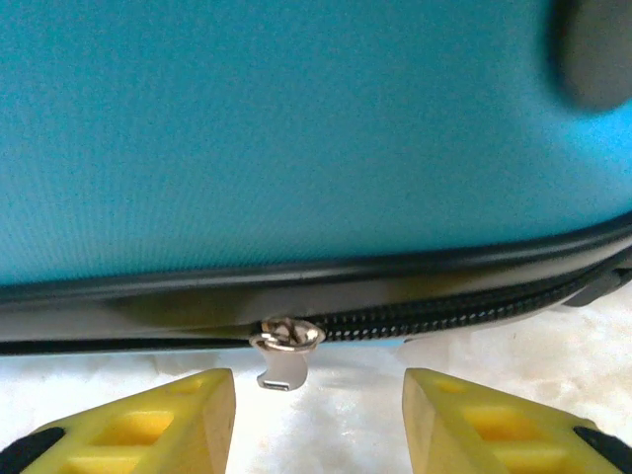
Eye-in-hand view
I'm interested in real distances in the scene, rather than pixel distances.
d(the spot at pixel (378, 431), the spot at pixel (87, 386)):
136 millimeters
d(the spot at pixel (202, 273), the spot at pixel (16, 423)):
179 millimeters
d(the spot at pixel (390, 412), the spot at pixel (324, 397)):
28 millimeters
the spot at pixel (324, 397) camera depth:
165 millimeters
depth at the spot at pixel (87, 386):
182 millimeters
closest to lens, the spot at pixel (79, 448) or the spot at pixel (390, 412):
The spot at pixel (79, 448)
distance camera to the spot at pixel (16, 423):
180 millimeters
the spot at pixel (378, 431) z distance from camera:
157 millimeters
